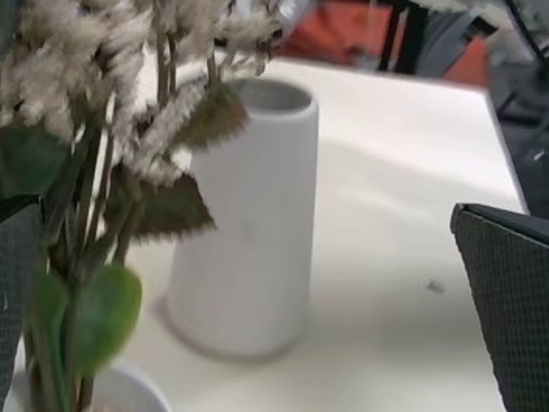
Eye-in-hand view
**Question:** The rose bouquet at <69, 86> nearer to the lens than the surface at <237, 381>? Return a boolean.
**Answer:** true

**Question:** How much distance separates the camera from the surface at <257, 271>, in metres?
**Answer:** 0.317 metres

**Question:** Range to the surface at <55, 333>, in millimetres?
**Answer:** 124 millimetres

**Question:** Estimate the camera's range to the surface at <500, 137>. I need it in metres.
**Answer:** 0.692 metres

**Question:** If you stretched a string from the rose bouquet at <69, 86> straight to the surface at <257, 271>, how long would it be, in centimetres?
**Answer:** 22.8 centimetres

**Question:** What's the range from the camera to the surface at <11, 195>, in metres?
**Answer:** 0.106 metres

